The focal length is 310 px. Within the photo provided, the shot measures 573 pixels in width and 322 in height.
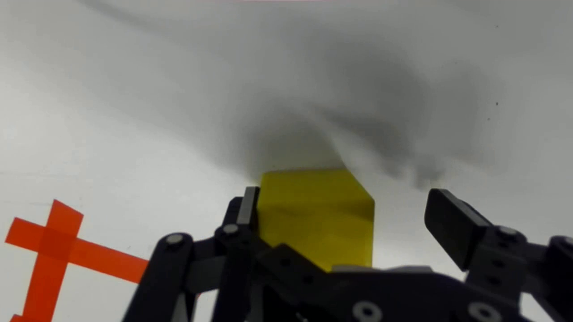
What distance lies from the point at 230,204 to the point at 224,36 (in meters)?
0.087

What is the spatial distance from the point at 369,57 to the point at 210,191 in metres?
0.115

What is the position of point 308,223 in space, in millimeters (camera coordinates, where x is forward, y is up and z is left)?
(135, -28, -12)

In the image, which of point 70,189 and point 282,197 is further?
point 70,189

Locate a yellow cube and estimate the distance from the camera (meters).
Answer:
(315, 214), 0.134 meters

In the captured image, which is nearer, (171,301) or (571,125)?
(171,301)

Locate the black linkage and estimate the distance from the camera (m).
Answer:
[393,291], 0.079 m

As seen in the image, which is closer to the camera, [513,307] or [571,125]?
[513,307]

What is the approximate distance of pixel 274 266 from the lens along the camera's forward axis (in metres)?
0.090

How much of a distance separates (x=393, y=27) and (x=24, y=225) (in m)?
0.237

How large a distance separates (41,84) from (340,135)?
0.163 meters

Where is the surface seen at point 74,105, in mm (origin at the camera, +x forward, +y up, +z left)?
(166, 30, 112)

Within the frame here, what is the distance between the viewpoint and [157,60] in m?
0.161

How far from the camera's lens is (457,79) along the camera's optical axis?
166 mm

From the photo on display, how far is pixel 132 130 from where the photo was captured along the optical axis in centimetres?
17.0

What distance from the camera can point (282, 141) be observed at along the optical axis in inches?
6.79

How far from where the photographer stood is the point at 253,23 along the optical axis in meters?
0.158

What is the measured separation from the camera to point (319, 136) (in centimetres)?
17.2

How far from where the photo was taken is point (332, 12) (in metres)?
0.157
